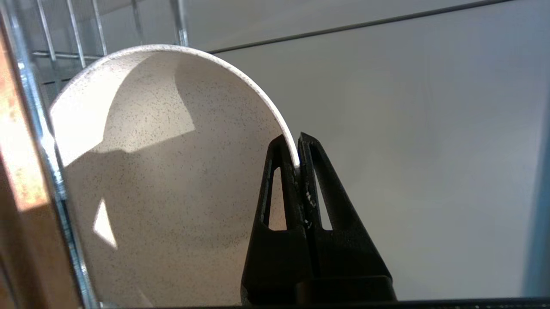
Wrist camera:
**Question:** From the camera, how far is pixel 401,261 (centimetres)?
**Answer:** 21.7 cm

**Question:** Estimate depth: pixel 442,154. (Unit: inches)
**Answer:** 7.3 in

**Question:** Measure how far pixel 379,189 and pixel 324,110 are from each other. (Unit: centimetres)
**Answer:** 7.3 cm

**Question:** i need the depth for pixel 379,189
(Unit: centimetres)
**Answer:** 21.1 cm

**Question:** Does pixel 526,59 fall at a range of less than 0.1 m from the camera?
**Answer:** no

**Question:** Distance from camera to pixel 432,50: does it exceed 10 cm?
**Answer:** yes

